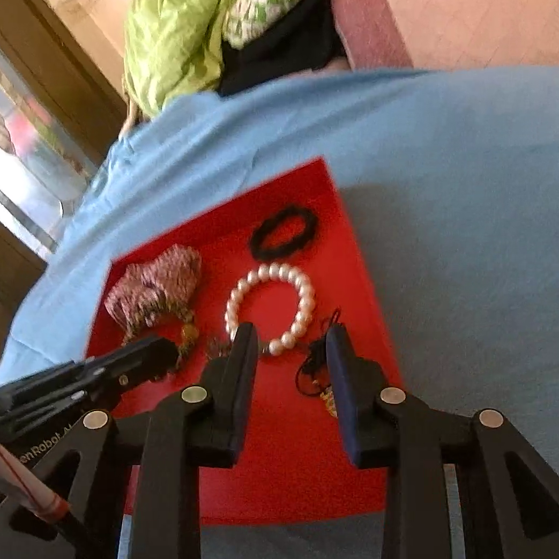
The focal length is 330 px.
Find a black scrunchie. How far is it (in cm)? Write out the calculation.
Location: (261, 252)
Endpoints: (252, 255), (314, 214)
Size in pixels = sqrt((314 - 252)**2 + (255 - 214)**2) = 74 px
Real size ~ 5.8 cm
Distance from the camera = focal length * real size / size in pixels = 330 * 5.8 / 74 = 25.9 cm
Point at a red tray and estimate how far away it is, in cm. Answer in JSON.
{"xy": [293, 472], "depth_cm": 14.3}
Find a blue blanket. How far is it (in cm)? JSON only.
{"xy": [537, 218], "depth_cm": 16.7}
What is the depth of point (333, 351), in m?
0.11
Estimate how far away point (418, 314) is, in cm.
17.4
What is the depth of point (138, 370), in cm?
15.4
